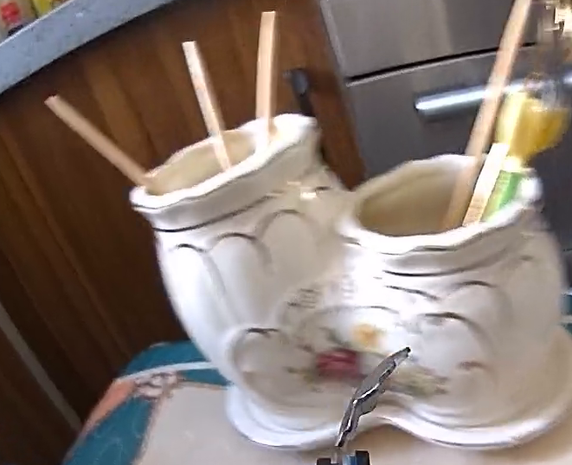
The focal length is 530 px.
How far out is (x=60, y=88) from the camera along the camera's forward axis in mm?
472

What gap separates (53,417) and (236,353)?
0.54 m

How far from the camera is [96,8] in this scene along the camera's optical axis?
1.346ft

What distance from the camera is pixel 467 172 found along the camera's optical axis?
0.734 feet

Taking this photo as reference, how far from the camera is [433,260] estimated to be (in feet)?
0.58

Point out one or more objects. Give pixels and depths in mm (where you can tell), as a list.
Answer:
- thin metal utensil (370, 390)
- white ceramic double-pot holder (344, 291): 206 mm

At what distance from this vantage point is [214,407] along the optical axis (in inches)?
12.42

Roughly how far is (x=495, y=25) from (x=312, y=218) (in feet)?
1.01

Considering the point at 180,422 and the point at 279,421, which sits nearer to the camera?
the point at 279,421

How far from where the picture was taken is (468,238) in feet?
0.56

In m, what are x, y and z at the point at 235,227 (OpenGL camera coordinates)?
(-0.019, 0.002, -0.202)

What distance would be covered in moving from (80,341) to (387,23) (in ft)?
1.59

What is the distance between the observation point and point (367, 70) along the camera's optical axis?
0.44 metres

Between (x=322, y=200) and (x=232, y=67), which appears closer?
(x=322, y=200)

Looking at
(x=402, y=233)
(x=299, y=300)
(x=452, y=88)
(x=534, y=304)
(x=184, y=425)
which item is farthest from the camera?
(x=452, y=88)

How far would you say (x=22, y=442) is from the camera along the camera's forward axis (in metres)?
0.56

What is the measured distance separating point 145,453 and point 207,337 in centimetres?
12.5

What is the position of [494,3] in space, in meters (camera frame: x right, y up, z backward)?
(0.165, 0.200, -0.397)
